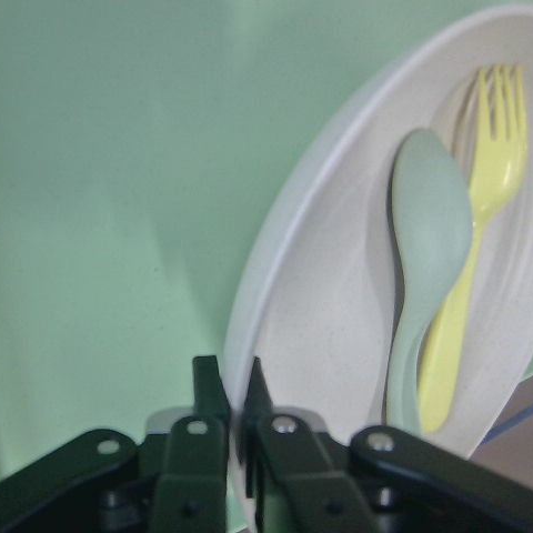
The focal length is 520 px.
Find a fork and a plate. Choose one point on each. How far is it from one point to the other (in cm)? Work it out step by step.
Fork: at (500, 143), depth ≈ 18.5 cm
Plate: at (318, 299), depth ≈ 18.5 cm
Offset across the image ≈ 8.5 cm
Depth offset = 18.5 − 18.5 = 0.0 cm
Total distance = √(offset across the image² + depth offset²) = √(8.5² + 0.0²) = 8.5 cm
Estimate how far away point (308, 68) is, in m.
0.20
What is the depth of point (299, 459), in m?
0.10
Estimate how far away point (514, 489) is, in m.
0.09
